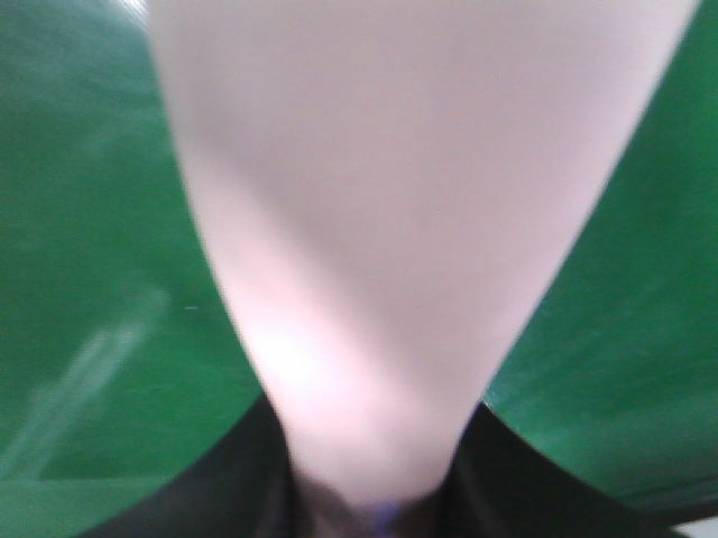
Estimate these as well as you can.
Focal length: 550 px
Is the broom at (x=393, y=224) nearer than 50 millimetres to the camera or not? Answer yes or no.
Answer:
No
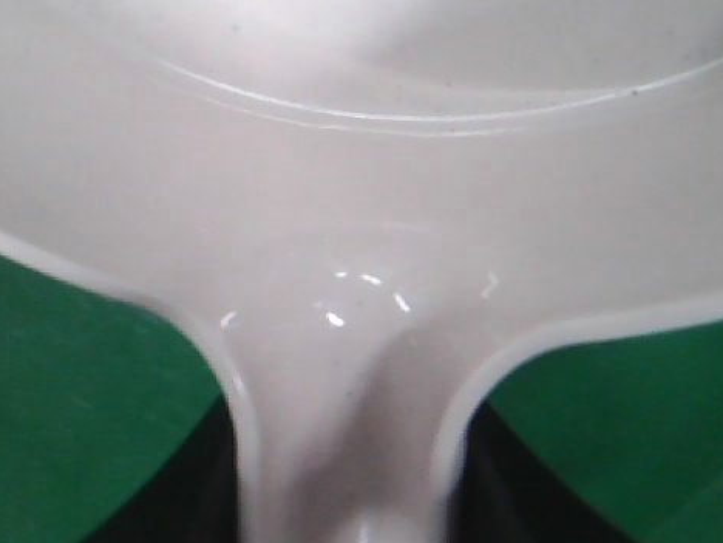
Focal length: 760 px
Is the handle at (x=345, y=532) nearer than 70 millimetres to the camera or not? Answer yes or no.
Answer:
No
